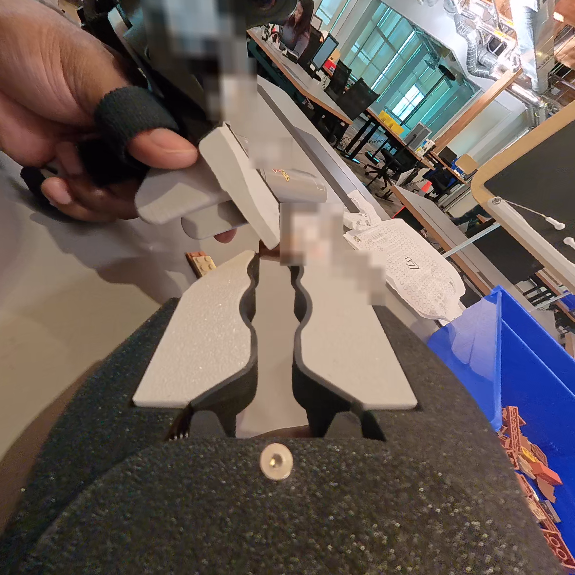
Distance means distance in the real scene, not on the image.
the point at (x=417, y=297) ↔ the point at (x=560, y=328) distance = 420 cm
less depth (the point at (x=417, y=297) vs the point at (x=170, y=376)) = the point at (x=170, y=376)
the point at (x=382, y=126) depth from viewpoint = 410 cm
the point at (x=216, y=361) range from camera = 7 cm
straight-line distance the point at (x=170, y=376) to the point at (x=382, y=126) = 496 cm
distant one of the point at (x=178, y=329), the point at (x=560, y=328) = the point at (x=560, y=328)
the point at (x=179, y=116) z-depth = 11 cm
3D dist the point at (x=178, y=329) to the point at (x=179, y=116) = 9 cm
